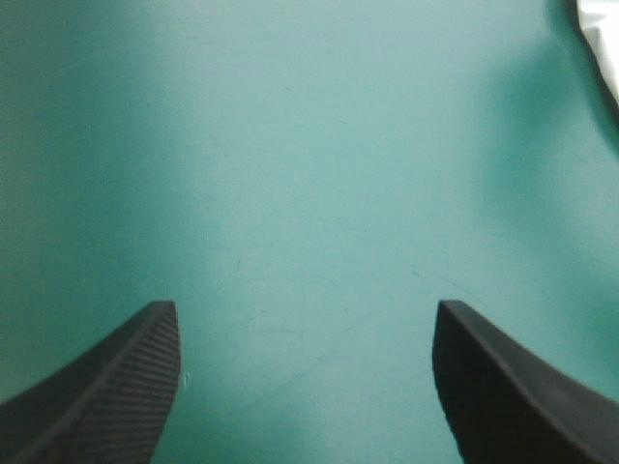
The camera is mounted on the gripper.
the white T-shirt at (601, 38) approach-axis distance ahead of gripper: 13.0 in
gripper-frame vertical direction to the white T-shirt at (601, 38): up
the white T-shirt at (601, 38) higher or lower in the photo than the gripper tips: higher
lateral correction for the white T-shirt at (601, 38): right 9.9 in
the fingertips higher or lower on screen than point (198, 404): higher
